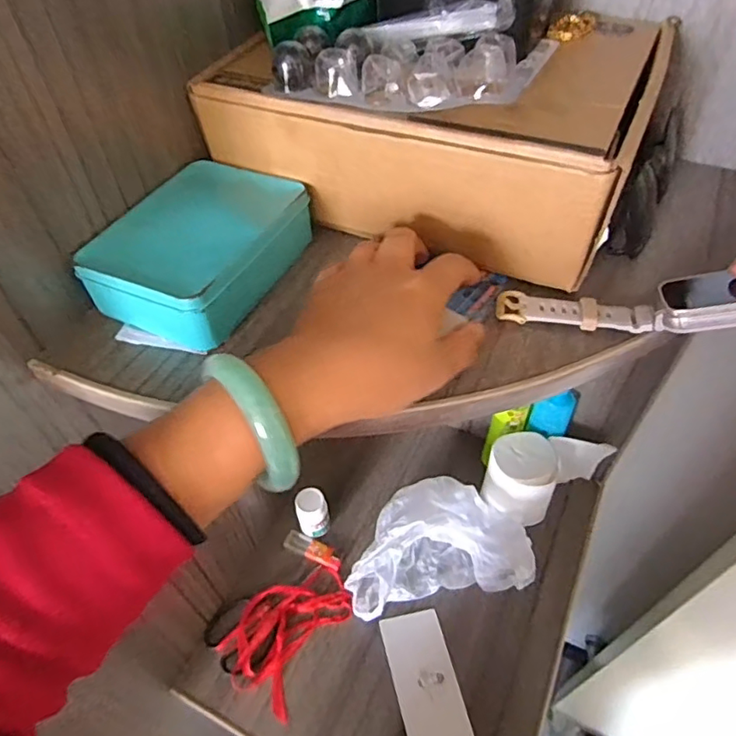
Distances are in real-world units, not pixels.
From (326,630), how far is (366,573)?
91 millimetres

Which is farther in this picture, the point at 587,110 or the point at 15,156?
the point at 587,110

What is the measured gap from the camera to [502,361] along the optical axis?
31.4 cm

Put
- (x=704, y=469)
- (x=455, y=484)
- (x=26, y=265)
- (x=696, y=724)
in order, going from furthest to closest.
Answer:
(x=696, y=724) → (x=704, y=469) → (x=455, y=484) → (x=26, y=265)

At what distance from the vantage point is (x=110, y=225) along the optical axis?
0.339 metres

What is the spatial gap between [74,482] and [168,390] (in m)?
0.106

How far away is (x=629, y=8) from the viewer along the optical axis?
0.382 m

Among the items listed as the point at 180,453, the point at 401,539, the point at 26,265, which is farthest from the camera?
the point at 401,539

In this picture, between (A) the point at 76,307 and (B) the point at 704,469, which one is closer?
(A) the point at 76,307

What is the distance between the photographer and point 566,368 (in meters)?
0.307

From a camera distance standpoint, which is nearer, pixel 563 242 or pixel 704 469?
pixel 563 242

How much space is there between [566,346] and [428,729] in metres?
0.475

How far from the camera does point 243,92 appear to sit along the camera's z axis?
0.338 metres

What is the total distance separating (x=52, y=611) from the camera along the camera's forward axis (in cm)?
18.7

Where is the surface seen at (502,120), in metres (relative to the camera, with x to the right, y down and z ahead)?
(0.073, -0.134, 0.303)

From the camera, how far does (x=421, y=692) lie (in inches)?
23.89

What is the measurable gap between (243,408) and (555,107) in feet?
0.782

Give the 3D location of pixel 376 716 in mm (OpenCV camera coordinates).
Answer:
(9, 372, 597)

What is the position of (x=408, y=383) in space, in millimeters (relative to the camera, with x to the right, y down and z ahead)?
(19, 7, 262)

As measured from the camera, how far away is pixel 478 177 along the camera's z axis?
0.992ft

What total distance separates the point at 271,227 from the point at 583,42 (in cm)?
23.8

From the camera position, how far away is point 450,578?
670 mm

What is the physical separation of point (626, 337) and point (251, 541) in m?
0.527
